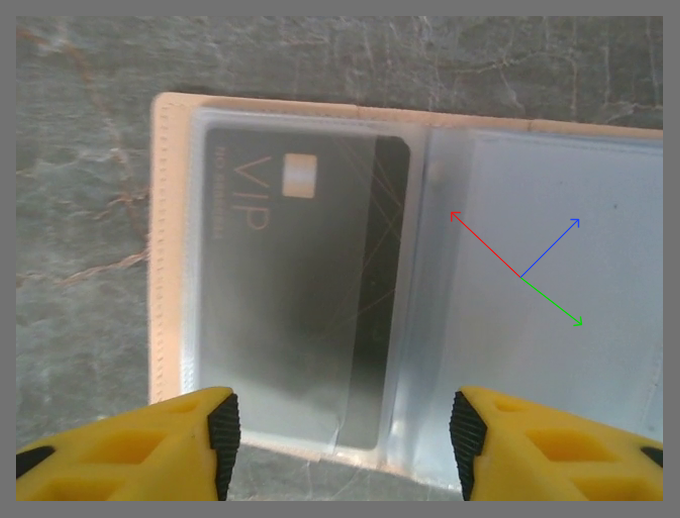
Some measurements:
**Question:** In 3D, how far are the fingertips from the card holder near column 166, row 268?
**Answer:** 7.0 cm

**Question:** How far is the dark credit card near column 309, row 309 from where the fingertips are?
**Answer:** 2.8 cm

